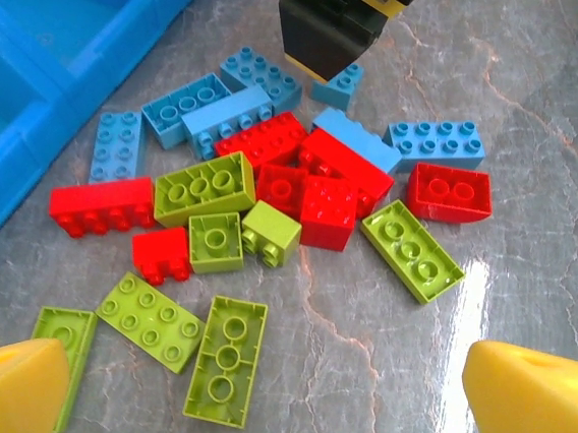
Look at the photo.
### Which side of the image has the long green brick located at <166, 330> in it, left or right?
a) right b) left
b

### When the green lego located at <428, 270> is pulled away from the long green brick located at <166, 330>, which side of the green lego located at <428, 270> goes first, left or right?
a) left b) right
b

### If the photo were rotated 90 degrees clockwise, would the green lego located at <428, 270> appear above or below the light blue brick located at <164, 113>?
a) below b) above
a

